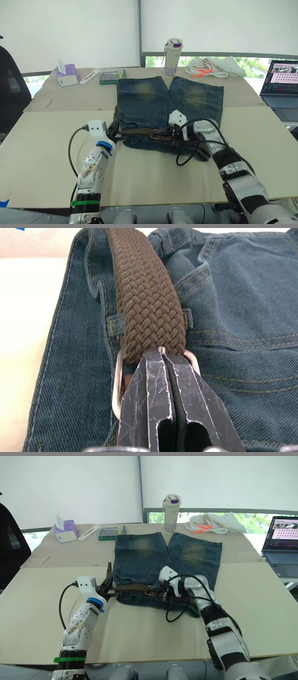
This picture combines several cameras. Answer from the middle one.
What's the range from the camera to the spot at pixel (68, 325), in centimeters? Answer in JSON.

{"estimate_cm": 13.4}

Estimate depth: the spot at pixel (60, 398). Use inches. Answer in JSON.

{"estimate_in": 4.2}

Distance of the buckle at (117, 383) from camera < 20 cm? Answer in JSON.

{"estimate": true}

